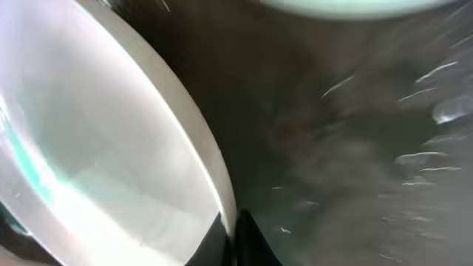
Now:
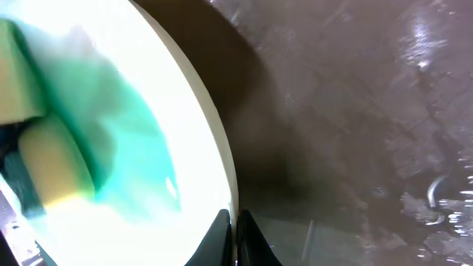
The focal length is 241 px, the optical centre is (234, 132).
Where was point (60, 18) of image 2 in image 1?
out of view
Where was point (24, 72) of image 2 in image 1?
out of view
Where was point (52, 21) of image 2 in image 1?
out of view
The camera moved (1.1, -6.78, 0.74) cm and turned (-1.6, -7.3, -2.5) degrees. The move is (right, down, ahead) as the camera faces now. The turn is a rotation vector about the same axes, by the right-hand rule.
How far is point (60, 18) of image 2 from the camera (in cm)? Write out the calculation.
Same point in image 1: out of view, so can't triangulate
Depth ≈ 10.9 cm
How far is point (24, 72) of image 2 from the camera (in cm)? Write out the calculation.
Same point in image 1: out of view, so can't triangulate
Depth ≈ 12.5 cm
